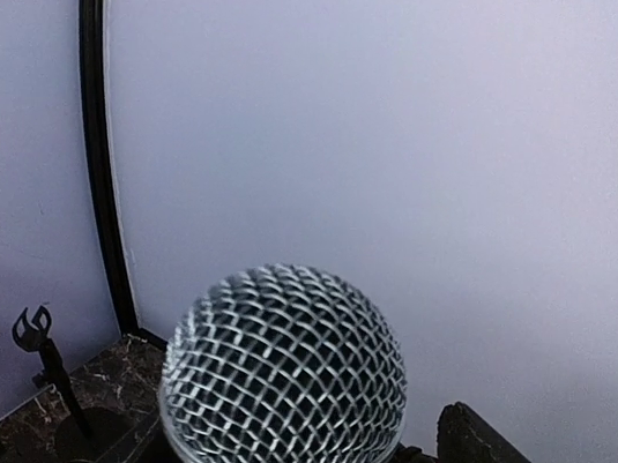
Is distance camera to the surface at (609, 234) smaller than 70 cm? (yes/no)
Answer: Yes.
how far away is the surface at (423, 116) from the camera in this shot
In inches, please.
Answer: 13.8 in.
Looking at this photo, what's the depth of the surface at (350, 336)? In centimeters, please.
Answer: 6.8 cm.
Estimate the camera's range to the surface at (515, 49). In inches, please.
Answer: 11.3 in.
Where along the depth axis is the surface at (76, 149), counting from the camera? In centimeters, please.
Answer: 56.2 cm.
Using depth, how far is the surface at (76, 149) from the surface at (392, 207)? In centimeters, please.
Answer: 50.5 cm.
